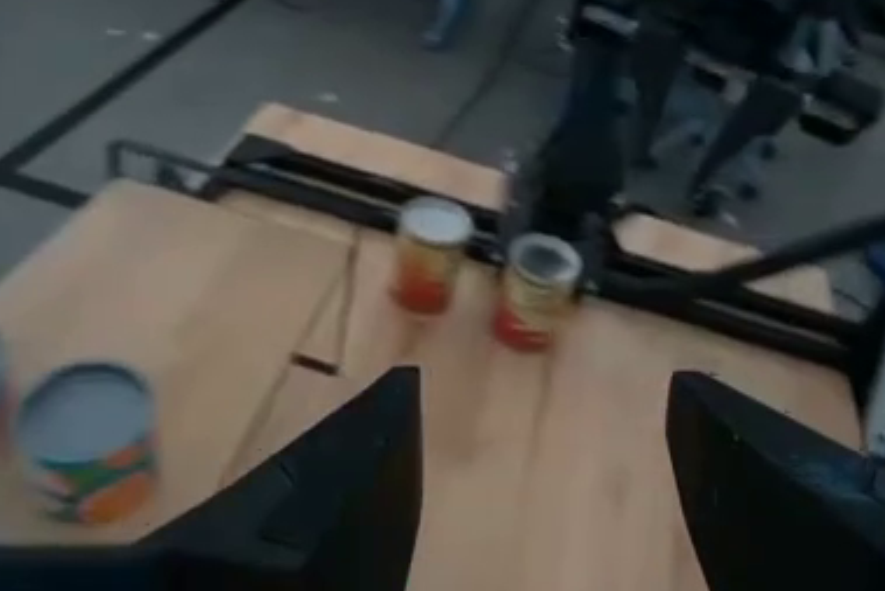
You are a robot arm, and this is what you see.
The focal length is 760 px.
what depth is the can at (545, 265) at
A rough figure will do. Answer: The can at (545, 265) sits about 744 millimetres away.
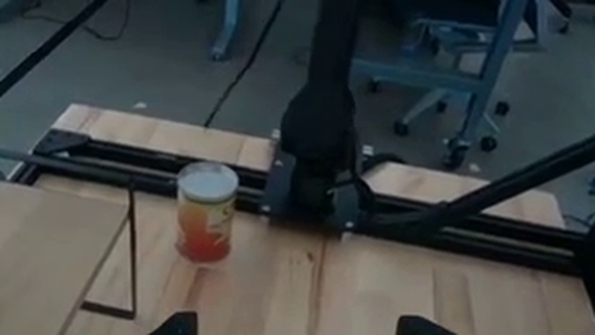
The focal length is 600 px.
what depth is the corn can at (207, 181) at
A rough figure will do. Answer: The corn can at (207, 181) sits about 688 millimetres away.
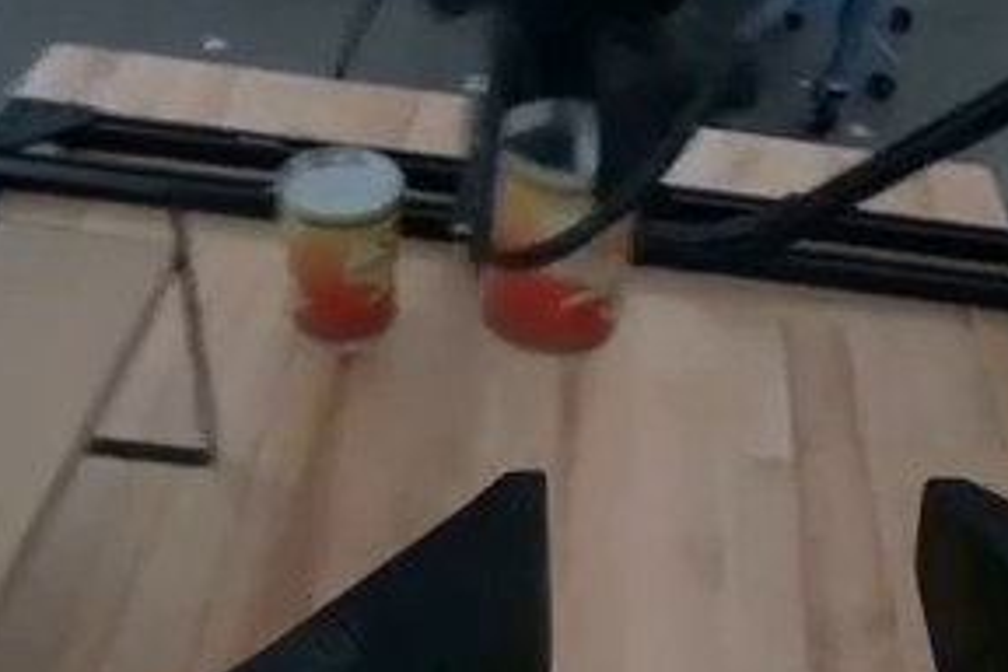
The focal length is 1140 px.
what depth is the can at (341, 187) at
A rough figure will do. Answer: The can at (341, 187) sits about 659 millimetres away.
